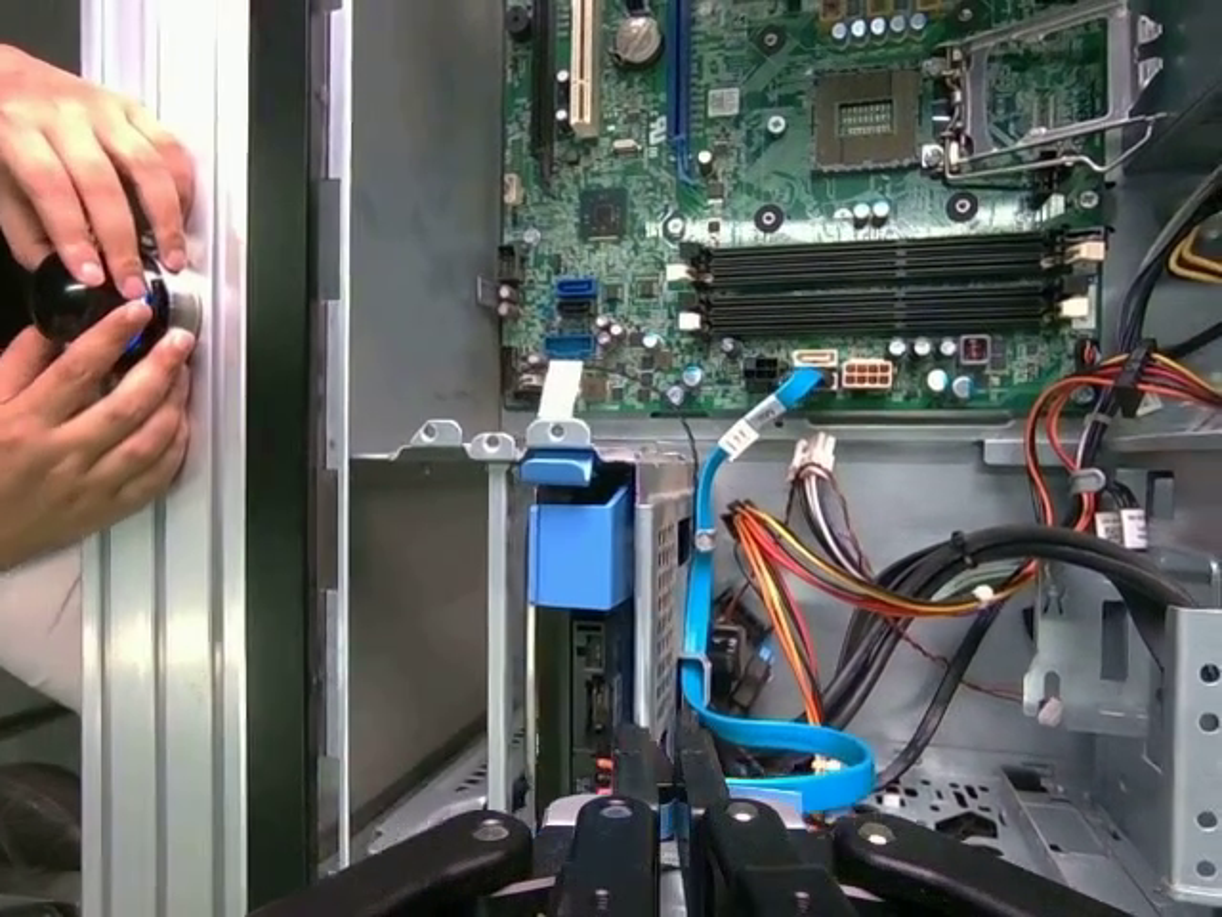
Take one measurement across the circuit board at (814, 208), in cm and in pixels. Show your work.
Real span ≈ 24.7 cm
Opposite edges: (505, 208), (1102, 208)
Span in the image = 1102 - 505 = 597 px
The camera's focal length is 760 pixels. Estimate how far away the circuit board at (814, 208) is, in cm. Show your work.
Distance from the camera = focal length × real span / span in the image = 760 × 24.7 / 597 = 31.4 cm
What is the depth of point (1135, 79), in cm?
26.1
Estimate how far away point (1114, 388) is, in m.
0.251
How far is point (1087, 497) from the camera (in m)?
0.270
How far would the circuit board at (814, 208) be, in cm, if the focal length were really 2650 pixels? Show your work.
Distance from the camera = focal length × real span / span in the image = 2650 × 24.7 / 597 = 109.6 cm
